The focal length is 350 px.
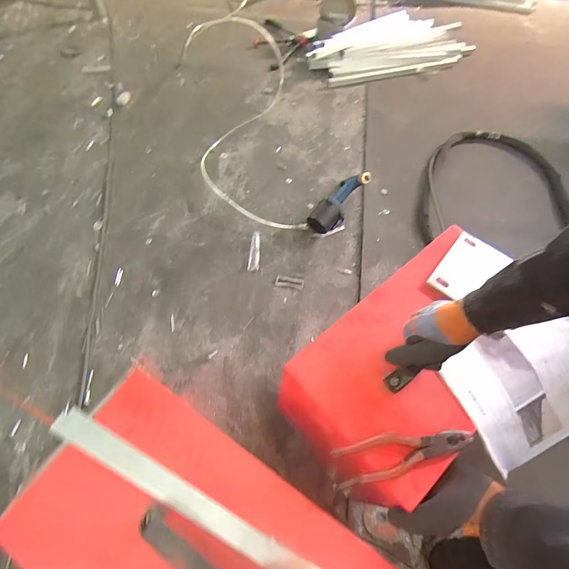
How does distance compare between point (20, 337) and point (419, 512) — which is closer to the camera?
point (419, 512)

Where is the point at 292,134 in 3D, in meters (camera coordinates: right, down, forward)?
(0.030, -0.597, 1.378)

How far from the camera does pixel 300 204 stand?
1.176 m

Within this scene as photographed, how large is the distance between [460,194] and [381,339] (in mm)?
912

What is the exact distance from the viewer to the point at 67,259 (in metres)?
1.056

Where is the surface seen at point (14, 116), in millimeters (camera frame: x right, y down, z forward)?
(-1023, -638, 1331)

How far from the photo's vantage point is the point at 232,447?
1.678ft

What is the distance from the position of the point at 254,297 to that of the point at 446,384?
23.30 inches

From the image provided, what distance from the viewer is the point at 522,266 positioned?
38.2 cm

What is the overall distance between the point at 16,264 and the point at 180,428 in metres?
0.901

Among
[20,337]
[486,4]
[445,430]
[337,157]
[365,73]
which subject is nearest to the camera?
[445,430]

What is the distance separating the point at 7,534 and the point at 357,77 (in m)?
1.824

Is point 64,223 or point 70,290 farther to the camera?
point 64,223

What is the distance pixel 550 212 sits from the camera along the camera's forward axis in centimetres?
115.1

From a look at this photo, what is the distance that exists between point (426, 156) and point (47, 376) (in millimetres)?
1488

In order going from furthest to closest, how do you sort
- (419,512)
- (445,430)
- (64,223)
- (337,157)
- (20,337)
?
(337,157)
(64,223)
(20,337)
(445,430)
(419,512)

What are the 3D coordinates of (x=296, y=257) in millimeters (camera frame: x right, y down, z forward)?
(39, -85, 1091)

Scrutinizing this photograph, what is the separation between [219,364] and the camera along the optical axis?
89.7cm

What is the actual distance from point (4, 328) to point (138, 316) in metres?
0.349

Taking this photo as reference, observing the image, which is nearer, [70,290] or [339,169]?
[70,290]

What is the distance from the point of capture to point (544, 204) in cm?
117.0

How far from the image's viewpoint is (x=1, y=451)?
800mm

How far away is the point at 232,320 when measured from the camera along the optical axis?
96.9 cm
